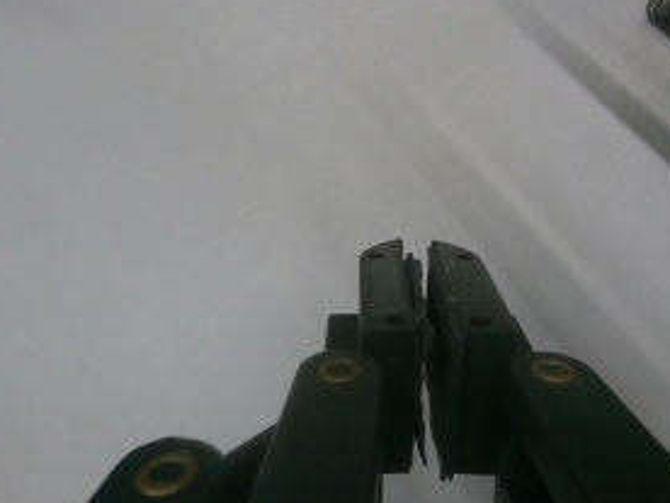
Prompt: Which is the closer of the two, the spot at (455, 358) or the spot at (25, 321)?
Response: spot at (455, 358)

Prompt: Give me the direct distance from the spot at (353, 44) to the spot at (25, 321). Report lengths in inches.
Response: 6

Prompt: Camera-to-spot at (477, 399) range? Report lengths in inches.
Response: 3

